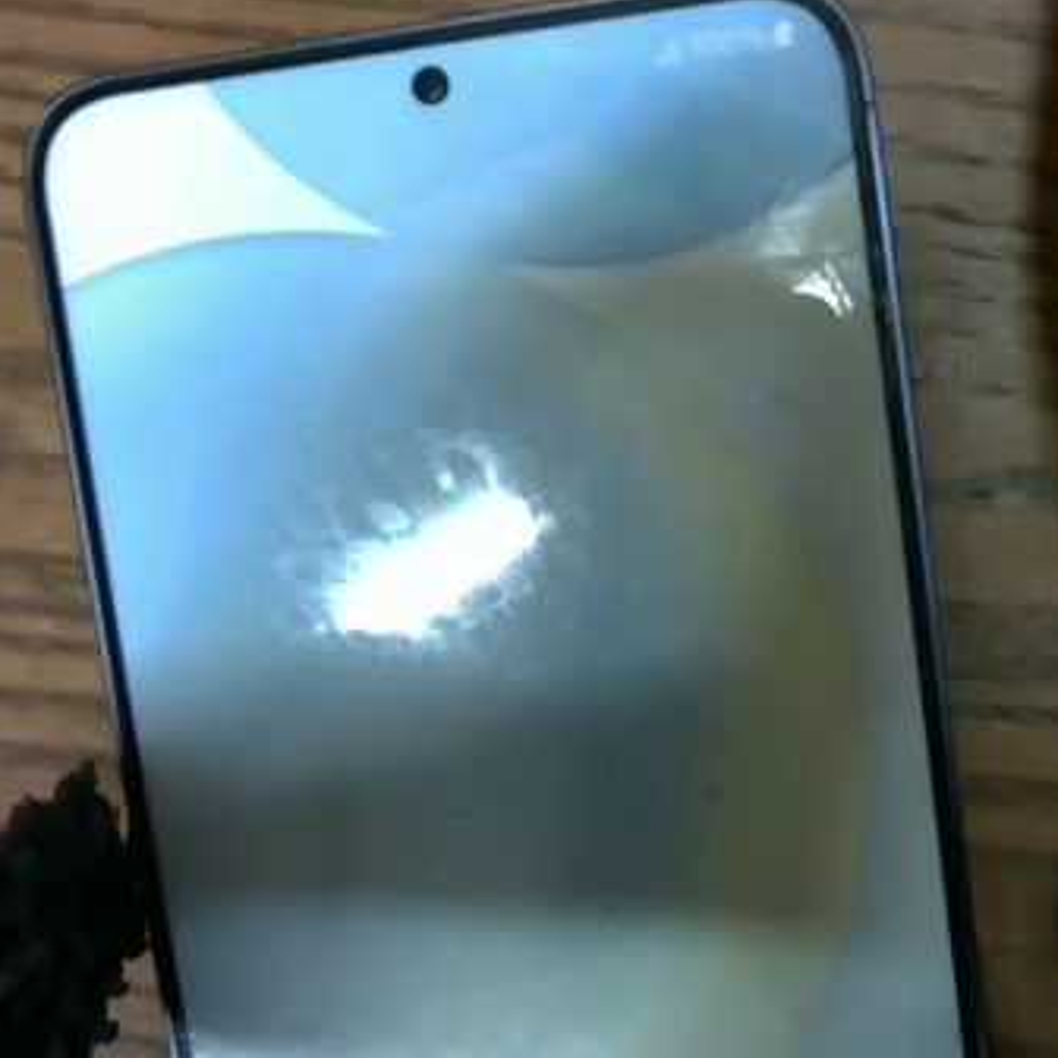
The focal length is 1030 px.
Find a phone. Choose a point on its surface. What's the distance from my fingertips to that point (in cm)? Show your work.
Where the fingertips would meet: pixel (637, 862), depth ≈ 9.5 cm
Phone: pixel (477, 332), depth ≈ 9.1 cm
Ahead = object depth − fingertip depth = 9.1 − 9.5 = -0.4 cm
Right of the fingertips ≈ -1.4 cm
Down from the fingertips ≈ -4.9 cm
Straight-line distance = √(ahead² + right² + down²) = √((-0.4)² + (-1.4)² + (-4.9)²) = 5.1 cm
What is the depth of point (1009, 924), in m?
0.100
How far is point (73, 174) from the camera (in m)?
0.092
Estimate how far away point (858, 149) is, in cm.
8.9
